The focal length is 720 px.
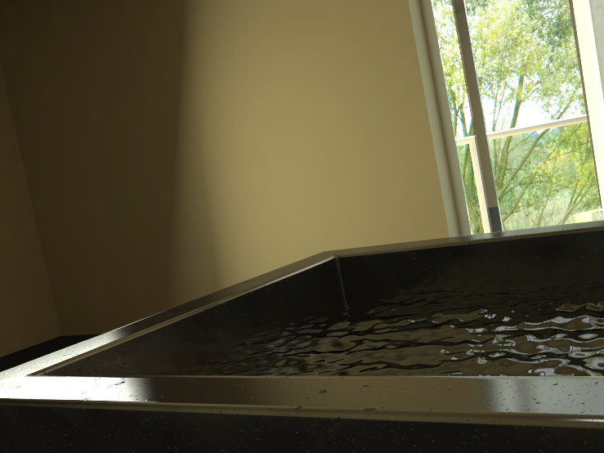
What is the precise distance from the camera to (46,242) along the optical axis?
598 cm

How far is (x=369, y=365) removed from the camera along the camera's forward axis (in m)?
1.19

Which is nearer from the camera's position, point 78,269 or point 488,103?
point 488,103

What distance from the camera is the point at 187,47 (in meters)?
4.82

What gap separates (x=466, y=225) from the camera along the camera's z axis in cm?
411

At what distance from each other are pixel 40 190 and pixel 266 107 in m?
2.37

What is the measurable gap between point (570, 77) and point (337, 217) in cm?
153

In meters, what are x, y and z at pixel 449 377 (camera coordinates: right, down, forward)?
(0.14, 0.14, 0.69)

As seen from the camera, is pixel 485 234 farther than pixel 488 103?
No

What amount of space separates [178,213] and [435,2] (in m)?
2.27

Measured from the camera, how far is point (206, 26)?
470cm

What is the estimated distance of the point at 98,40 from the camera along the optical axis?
5.26m

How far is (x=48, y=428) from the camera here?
91 centimetres

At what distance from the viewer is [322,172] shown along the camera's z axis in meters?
4.40

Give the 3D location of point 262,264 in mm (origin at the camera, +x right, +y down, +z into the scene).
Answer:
(-257, 250, 4776)

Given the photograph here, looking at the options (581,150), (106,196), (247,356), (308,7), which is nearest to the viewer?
(247,356)

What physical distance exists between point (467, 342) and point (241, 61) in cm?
366

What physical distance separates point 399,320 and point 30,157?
5.10 meters

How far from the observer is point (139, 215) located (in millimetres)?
5334

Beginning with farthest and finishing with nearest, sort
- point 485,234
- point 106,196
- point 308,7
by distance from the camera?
point 106,196 > point 308,7 > point 485,234

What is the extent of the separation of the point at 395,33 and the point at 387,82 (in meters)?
0.27

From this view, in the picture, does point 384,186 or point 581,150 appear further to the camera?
point 384,186

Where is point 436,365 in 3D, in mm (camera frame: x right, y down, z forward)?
(209, 216, 1117)
